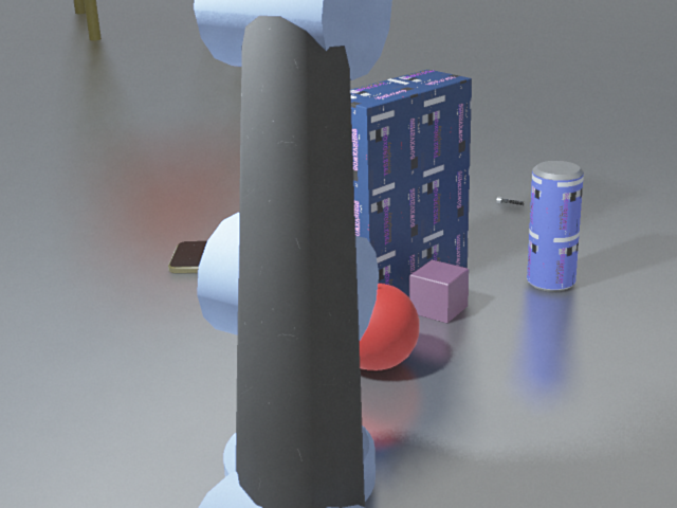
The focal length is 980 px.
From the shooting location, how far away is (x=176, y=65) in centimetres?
208.8

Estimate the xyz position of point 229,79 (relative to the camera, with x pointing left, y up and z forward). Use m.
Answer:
(0.218, 0.346, 1.957)

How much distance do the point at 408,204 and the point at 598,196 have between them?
411 mm

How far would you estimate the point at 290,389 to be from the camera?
0.502 meters

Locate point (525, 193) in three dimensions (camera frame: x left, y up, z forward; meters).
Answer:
(-0.255, 0.083, 1.328)

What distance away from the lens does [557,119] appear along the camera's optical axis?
1646mm

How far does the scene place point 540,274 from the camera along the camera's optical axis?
1.044 m

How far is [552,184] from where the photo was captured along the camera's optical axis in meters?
0.998

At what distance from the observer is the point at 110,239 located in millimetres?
1224

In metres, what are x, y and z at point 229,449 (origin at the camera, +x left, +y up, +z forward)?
(0.083, -0.148, 0.748)

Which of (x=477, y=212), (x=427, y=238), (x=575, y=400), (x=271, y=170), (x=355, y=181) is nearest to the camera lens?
(x=271, y=170)

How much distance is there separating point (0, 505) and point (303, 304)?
0.371 metres

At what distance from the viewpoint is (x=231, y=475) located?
0.509m

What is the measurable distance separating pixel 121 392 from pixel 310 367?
17.13 inches

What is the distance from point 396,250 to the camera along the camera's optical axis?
1014 millimetres

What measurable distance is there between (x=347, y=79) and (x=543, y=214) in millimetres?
469

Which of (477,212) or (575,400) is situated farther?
(477,212)

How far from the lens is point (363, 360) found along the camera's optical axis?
0.884 meters

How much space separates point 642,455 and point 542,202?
1.052 feet

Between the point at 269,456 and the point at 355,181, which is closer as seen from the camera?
the point at 269,456

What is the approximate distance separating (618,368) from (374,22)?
440 mm

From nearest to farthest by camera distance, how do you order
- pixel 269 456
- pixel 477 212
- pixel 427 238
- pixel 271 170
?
pixel 269 456, pixel 271 170, pixel 427 238, pixel 477 212
